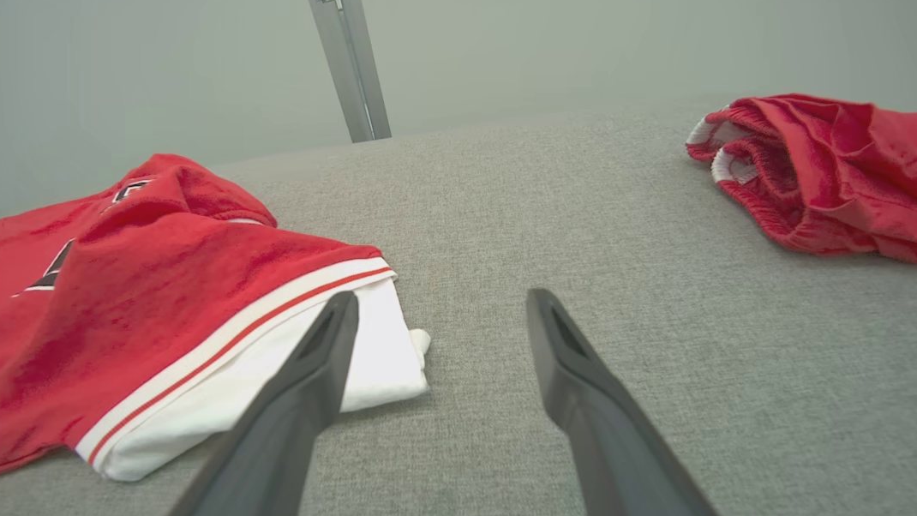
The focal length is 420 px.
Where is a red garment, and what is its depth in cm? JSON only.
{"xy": [848, 174], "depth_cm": 18.3}
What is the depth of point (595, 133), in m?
0.353
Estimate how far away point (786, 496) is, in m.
0.135
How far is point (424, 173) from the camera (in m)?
0.335
